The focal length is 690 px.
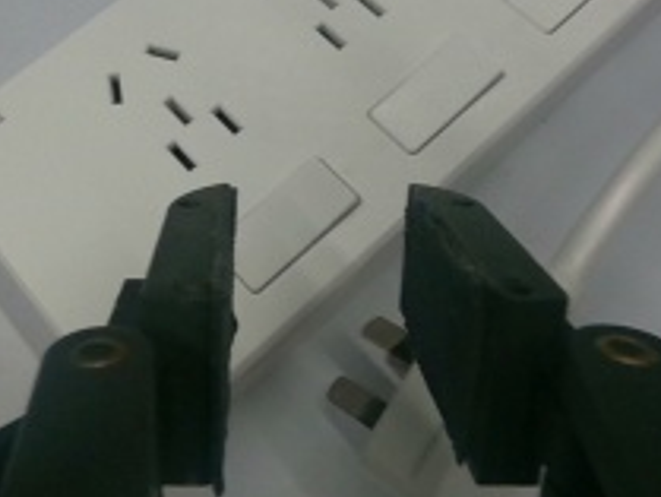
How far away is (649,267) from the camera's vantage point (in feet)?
0.550

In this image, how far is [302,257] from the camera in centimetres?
13.9

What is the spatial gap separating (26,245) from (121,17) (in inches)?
2.33

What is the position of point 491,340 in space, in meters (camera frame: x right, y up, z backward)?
(0.017, -0.010, -0.075)

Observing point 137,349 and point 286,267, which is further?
point 286,267

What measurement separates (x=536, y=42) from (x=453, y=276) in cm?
9.5

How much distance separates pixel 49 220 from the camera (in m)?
0.140

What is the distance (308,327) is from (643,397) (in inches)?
3.46

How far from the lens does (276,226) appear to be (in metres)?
0.141

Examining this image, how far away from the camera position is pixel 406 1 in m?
0.160

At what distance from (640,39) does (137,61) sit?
131mm

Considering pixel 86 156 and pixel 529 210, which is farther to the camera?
pixel 529 210

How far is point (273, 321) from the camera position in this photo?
135 millimetres

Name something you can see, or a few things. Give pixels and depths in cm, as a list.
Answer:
- white plug (381, 435): 12.6 cm

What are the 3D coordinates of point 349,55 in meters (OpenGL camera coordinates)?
(0.004, 0.044, -0.154)

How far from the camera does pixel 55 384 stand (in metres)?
0.064

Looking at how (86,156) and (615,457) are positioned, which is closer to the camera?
(615,457)

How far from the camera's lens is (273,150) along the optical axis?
0.480ft
